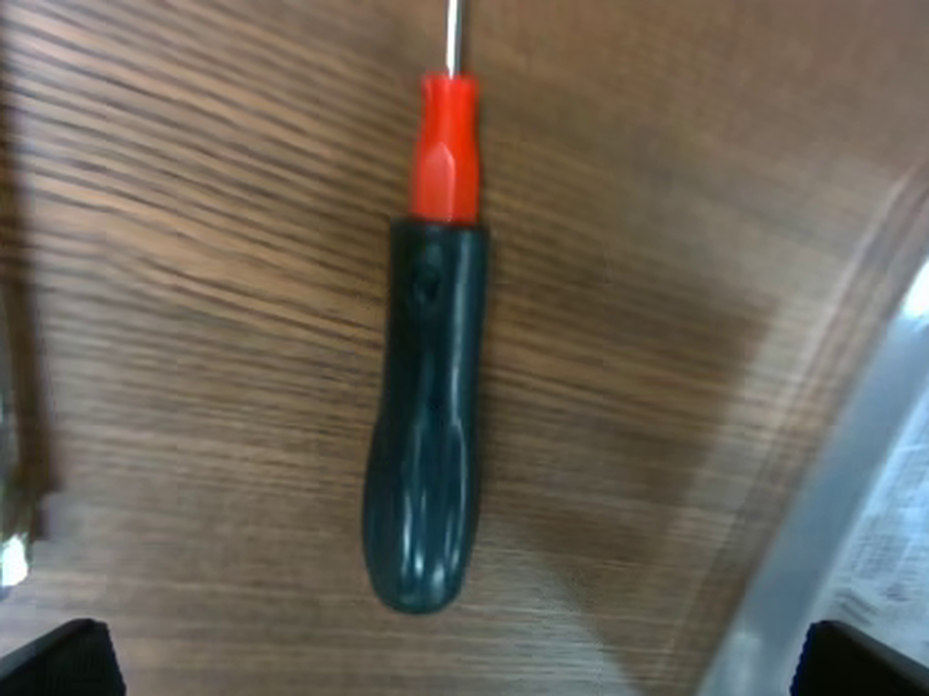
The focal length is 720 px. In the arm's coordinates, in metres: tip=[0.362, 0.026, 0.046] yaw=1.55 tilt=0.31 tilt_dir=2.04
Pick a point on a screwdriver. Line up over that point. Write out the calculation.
Screwdriver: at (424, 457)
Going straight down, the gripper lands at: (398, 516)
Error right in the picture ~ 0.005 m
Error up in the picture ~ 0.011 m
Picture right, in the arm's axes = (cos(yaw), sin(yaw)) = (cos(1.55), sin(1.55)) = (0.021, 1.000)
Picture up, in the arm's axes = (-sin(yaw), cos(yaw)) = (-1.000, 0.021)
Move = error right * picture right + error up * picture up = 0.005 * (0.021, 1.000) + 0.011 * (-1.000, 0.021) = (-0.011, 0.005) m
Goal = tip + move = (0.362, 0.026) + (-0.011, 0.005) = (0.351, 0.031) m
Length of the move = sqrt((-0.011)**2 + 0.005**2) = 0.012 m
Lined up before the move (within 0.02 m)? 0.012 < 0.02, so yes
